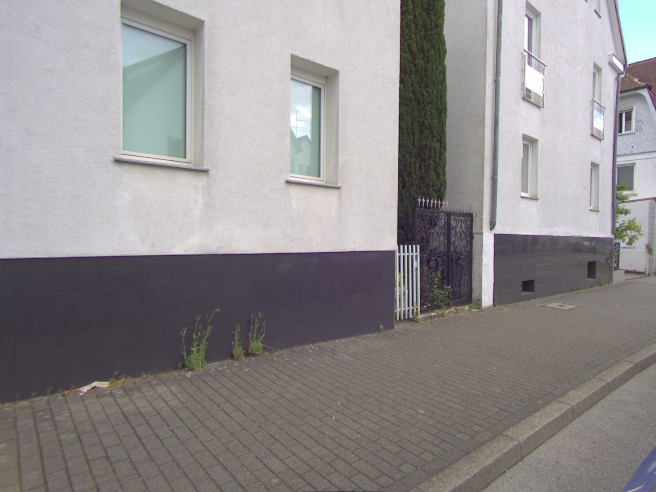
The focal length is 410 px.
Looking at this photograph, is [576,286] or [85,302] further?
[576,286]

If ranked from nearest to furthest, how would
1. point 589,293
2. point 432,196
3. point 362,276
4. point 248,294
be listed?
1. point 248,294
2. point 362,276
3. point 432,196
4. point 589,293

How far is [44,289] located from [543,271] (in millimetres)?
9887

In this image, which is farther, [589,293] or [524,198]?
[589,293]

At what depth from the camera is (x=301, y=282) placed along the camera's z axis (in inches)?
198

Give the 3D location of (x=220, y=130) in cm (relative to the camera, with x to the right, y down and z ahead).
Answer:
(-113, -117, 436)

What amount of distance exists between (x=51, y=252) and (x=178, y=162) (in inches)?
57.2

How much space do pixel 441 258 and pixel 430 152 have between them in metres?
1.89

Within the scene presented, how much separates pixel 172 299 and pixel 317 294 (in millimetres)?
1813

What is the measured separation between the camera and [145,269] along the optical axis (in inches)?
154

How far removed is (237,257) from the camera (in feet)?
14.7

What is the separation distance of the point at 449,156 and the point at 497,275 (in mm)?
2620

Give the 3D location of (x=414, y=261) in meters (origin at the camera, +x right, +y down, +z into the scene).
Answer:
(1.44, 0.25, 6.73)

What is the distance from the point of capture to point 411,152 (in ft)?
24.2

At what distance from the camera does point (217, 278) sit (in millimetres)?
4348

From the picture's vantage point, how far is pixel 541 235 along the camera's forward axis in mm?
9639

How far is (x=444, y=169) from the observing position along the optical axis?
7527 millimetres

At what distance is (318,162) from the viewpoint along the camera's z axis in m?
5.66

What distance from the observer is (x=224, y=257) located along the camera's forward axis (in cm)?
441

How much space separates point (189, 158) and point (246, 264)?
1.26m

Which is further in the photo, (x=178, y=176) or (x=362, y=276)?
(x=362, y=276)

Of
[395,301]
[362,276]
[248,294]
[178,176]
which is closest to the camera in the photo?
[178,176]

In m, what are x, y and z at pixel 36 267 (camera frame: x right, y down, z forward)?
(-2.34, 0.17, 3.38)
